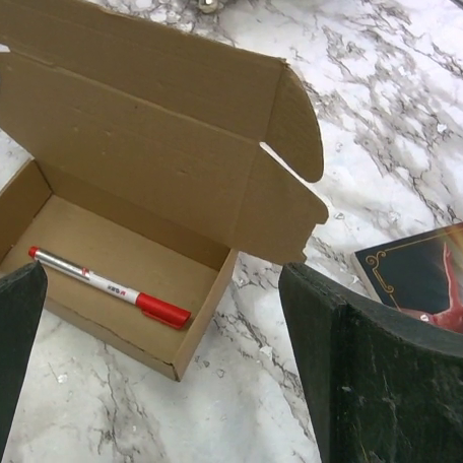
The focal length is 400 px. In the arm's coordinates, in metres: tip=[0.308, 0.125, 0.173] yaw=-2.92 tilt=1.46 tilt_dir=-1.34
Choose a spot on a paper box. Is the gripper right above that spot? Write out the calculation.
Paper box: pixel (127, 148)
Going straight down, the gripper lands at: (177, 349)
Offset right in the picture: about -0.028 m
Offset up in the picture: about 0.113 m
Picture right, in the arm's axes = (cos(yaw), sin(yaw)) = (cos(-2.92), sin(-2.92)) = (-0.976, -0.220)
Picture up, in the arm's axes = (-sin(yaw), cos(yaw)) = (0.220, -0.976)
Move = offset right * picture right + offset up * picture up = -0.028 * (-0.976, -0.220) + 0.113 * (0.220, -0.976) = (0.052, -0.104) m
Goal = tip + move = (0.308, 0.125) + (0.052, -0.104) = (0.360, 0.021) m
Length of the move = sqrt(0.052^2 + (-0.104)^2) = 0.116 m
Lined up (within 0.02 m)? 0.116 >= 0.02, so no
